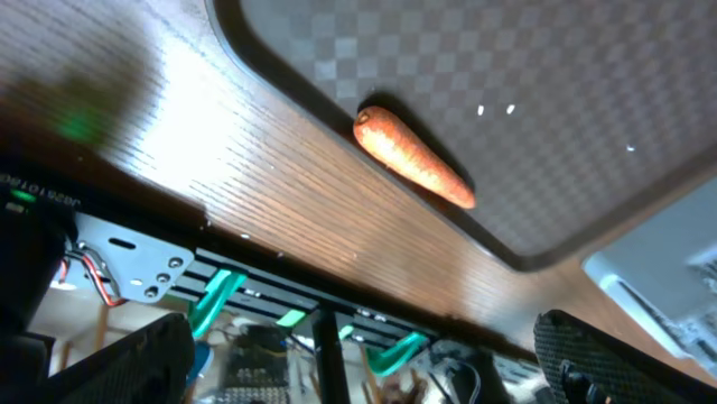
- the carrot at (389,140) left/right of gripper: right
- forward gap from the gripper tips along the gripper's axis to the carrot at (389,140): 14.8 centimeters
- the carrot at (389,140) vertical misalignment, end effector frame: up by 0.8 centimeters
